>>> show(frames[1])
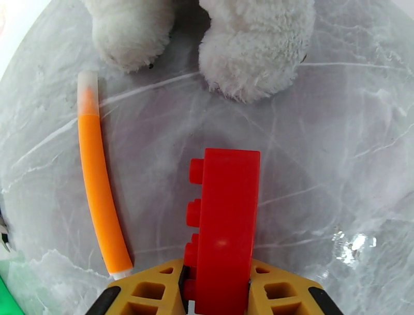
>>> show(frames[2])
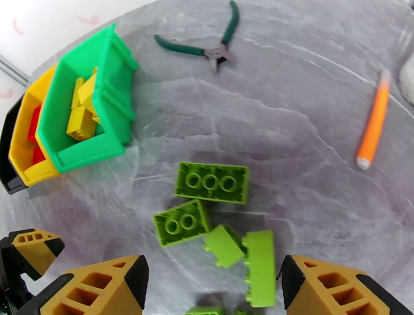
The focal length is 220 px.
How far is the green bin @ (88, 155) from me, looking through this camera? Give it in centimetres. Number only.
22.2
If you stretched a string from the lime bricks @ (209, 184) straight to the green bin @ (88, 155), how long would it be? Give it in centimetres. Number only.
14.7
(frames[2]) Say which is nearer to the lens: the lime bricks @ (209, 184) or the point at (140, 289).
point at (140, 289)
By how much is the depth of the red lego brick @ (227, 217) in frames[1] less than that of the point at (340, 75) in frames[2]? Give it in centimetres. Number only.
13.2
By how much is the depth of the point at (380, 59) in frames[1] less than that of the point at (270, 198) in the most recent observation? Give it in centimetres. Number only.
9.8
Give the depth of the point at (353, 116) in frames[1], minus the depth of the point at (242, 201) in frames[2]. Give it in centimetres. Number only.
-8.0
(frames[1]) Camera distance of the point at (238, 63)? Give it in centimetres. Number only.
8.2
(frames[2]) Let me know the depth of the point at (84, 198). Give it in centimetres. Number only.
25.1
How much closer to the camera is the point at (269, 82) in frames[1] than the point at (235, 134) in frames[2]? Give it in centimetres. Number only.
12.8
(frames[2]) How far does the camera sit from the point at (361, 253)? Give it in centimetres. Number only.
15.0
